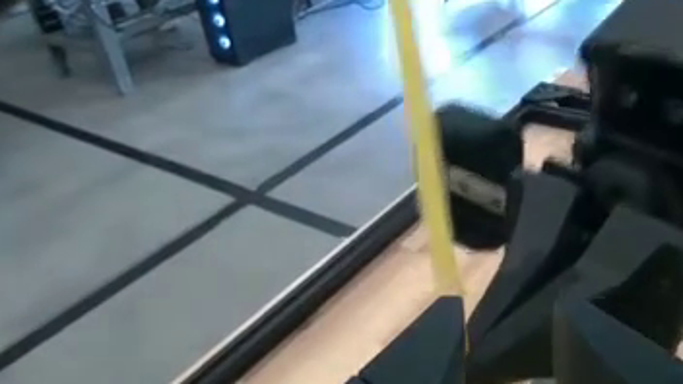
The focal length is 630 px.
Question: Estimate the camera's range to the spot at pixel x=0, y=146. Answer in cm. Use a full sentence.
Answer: Along the camera's viewing axis, the spot at pixel x=0, y=146 is 347 cm out.

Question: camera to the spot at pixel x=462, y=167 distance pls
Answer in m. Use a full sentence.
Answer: Along the camera's viewing axis, the spot at pixel x=462, y=167 is 0.25 m out.

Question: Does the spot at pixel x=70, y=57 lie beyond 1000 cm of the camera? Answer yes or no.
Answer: No.

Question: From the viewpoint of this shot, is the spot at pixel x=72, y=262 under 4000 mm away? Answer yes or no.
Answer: Yes.

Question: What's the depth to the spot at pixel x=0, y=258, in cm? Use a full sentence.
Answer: The spot at pixel x=0, y=258 lies at roughly 257 cm from the camera.

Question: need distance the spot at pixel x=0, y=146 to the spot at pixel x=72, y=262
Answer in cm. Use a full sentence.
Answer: A string stretched from the spot at pixel x=0, y=146 to the spot at pixel x=72, y=262 would measure 133 cm.

